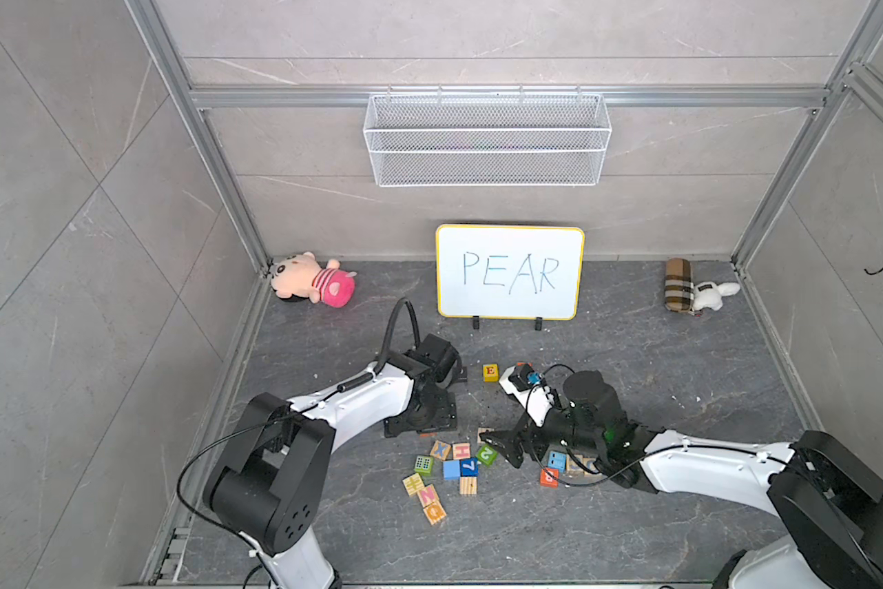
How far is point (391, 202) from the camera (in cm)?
114.9
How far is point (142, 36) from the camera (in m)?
0.832
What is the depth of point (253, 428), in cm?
49.1
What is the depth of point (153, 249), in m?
0.849
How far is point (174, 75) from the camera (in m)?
0.880
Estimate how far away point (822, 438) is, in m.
0.490
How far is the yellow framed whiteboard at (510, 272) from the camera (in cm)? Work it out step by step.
Actual span ≈ 20.4 cm
Edges: (510, 224), (510, 319)
Apparent span = 319 − 224 = 95 px
Focal length ≈ 500 px
Depth = focal length × actual span / apparent span = 500 × 20.4 / 95 = 107.4 cm
